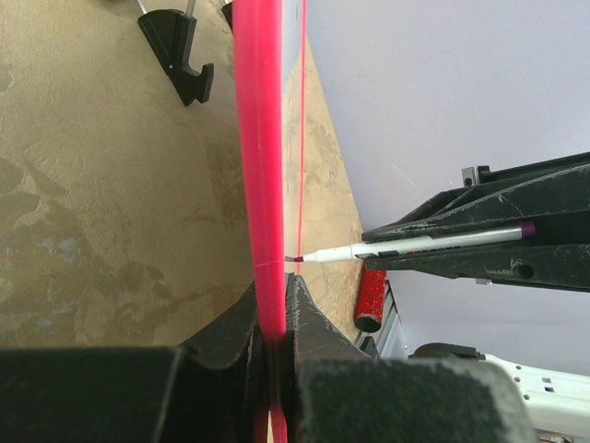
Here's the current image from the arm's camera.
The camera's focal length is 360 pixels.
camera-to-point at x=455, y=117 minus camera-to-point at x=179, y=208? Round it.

34 cm

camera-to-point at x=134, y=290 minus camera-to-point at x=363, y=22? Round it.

-41 cm

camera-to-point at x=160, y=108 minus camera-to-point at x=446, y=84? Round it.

-33 cm

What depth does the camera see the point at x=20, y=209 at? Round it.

17 cm

